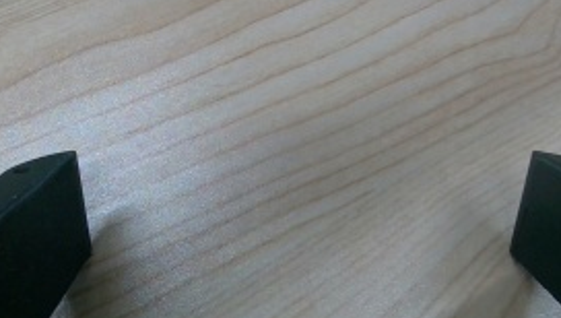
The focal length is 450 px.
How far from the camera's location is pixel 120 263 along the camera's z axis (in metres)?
0.12

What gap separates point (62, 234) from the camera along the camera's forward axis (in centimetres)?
8.0

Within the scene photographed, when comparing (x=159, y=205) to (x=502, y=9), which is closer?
(x=159, y=205)

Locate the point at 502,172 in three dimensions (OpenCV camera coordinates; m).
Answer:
(0.068, 0.004, 0.139)

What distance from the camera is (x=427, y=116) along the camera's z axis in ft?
0.48

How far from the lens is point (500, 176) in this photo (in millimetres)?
138

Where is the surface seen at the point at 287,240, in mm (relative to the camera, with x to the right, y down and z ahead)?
(2, 23, 125)

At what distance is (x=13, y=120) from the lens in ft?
0.45

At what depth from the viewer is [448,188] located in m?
0.14

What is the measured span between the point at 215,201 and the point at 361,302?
0.05 metres

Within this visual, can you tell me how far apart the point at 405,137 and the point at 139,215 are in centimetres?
8.4

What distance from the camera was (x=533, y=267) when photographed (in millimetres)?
96

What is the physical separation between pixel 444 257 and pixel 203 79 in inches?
3.63

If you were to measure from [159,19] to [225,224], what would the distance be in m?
0.08

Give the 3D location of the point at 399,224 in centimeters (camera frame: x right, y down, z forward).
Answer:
(3.4, 1.9, 12.9)

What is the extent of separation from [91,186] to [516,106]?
13.8 cm

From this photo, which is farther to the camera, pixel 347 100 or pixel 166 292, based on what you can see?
pixel 347 100

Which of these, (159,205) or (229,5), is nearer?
(159,205)

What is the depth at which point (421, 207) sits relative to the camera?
0.13 meters

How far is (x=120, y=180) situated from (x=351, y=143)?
71mm

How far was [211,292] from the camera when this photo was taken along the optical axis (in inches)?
4.62
